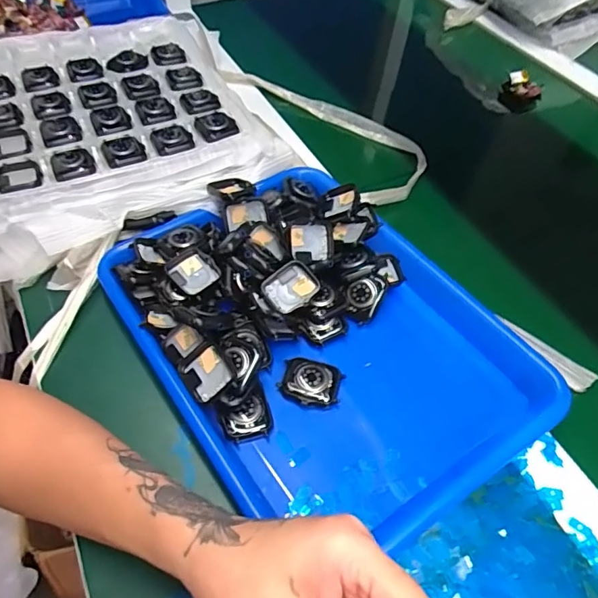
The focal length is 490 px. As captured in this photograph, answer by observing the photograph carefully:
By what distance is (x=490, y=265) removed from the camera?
87.4cm

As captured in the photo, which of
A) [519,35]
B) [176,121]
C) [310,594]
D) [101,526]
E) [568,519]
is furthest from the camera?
[519,35]

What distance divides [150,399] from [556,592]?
307 mm

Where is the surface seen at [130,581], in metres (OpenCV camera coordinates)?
(-0.106, 0.178, 0.293)

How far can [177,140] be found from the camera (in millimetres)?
491

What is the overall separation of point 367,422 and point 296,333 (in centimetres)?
9.1

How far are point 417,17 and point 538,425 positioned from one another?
840 millimetres

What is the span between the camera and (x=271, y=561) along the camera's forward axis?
0.688 ft

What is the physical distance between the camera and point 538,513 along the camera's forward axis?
1.123 feet

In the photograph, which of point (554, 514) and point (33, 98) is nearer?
point (554, 514)

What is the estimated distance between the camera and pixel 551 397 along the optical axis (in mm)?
365

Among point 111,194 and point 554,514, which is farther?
point 111,194

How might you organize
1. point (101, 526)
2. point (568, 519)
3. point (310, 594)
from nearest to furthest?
point (310, 594) < point (101, 526) < point (568, 519)

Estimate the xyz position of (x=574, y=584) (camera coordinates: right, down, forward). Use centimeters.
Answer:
(17.5, 18.3, 31.7)

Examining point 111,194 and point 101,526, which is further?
point 111,194

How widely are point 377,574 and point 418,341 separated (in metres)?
0.25

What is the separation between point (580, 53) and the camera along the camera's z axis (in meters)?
0.73

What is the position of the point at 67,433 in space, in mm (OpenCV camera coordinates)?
(-142, 82, 287)

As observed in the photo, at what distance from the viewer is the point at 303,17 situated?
880mm

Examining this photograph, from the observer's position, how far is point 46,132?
48.1 cm

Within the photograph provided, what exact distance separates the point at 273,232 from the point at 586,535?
13.03 inches

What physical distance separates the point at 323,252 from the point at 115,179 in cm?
20.8

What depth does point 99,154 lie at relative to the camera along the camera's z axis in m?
0.47
